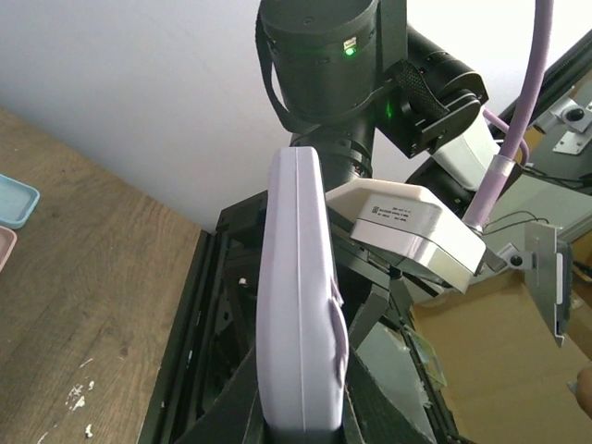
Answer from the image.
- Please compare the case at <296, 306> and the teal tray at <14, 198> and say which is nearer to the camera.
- It's the case.
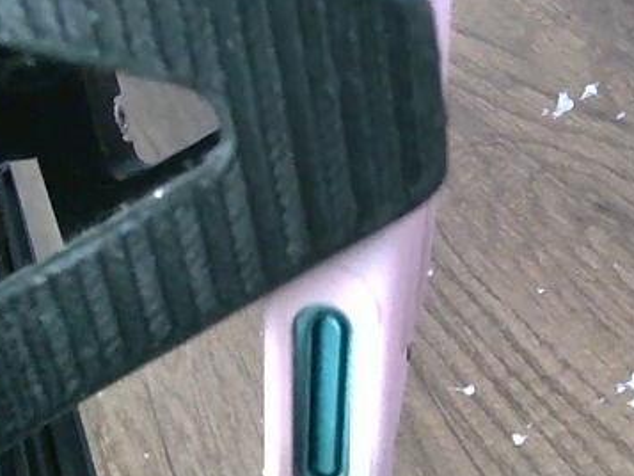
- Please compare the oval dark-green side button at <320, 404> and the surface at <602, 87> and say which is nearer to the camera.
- It's the oval dark-green side button at <320, 404>.
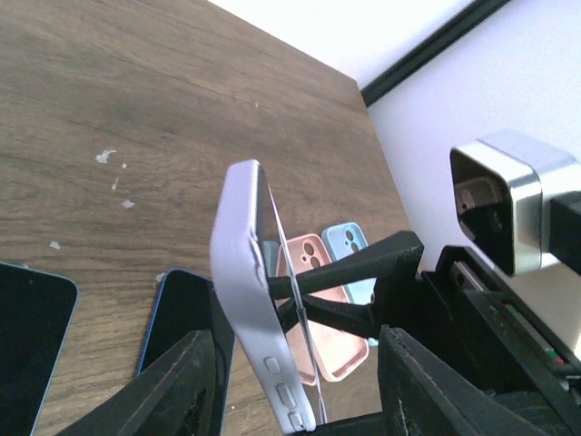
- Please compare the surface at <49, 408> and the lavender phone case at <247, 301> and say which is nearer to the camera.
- It's the lavender phone case at <247, 301>.
